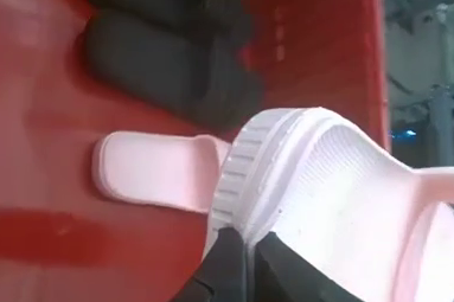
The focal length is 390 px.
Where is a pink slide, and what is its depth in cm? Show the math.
Location: (153, 169)
Edge pixels: (154, 203), (164, 135)
Span in pixels = √((164 - 154)² + (203 - 135)²) = 69 px
True span ≈ 8.3 cm
Depth = focal length × true span / span in pixels = 390 × 8.3 / 69 = 46.9 cm
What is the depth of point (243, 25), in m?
0.537
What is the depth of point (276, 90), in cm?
53.1
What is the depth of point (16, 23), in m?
0.381
